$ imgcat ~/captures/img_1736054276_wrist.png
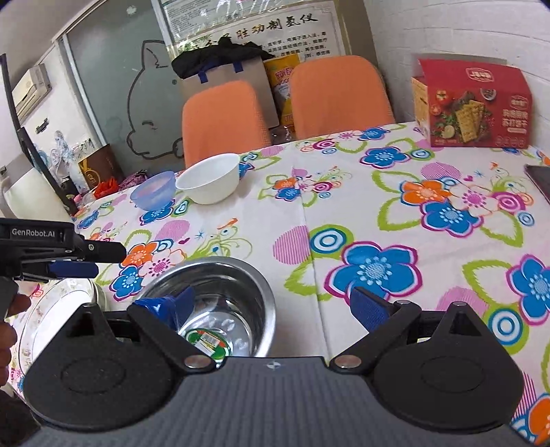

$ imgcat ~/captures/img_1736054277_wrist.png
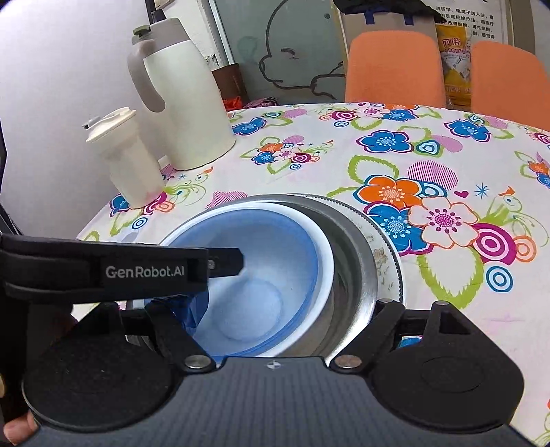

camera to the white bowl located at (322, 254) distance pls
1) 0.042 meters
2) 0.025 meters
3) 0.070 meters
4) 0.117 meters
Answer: 4)
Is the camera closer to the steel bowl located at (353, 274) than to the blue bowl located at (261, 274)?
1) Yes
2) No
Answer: 1)
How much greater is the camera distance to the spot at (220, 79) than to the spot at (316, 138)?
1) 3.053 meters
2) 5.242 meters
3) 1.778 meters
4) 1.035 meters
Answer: 4)
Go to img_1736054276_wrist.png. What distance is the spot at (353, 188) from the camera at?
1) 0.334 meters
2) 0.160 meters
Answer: 1)
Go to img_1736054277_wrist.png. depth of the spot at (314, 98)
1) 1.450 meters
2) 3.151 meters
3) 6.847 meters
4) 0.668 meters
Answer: 1)
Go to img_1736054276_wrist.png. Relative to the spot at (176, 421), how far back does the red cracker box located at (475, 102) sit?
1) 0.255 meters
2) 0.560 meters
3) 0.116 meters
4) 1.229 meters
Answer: 1)
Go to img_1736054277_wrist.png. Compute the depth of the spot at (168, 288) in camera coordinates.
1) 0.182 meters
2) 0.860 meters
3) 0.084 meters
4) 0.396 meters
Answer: 3)
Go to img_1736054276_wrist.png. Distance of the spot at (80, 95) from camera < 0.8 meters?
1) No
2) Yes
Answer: 1)
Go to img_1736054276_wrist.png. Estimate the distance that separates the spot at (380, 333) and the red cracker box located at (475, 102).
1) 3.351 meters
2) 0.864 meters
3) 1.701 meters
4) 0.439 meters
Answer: 4)
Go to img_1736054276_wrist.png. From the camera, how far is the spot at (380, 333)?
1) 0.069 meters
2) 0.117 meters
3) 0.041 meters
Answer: 1)
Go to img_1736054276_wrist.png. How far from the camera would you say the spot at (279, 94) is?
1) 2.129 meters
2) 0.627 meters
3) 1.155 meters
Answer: 3)
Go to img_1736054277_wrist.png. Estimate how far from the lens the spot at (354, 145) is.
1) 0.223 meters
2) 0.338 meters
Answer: 2)
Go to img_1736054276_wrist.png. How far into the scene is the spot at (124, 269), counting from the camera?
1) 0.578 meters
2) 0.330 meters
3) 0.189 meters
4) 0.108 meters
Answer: 2)
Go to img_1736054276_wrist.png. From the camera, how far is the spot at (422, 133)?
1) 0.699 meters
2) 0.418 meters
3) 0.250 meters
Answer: 2)
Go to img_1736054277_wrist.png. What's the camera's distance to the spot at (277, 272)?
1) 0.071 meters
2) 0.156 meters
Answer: 2)
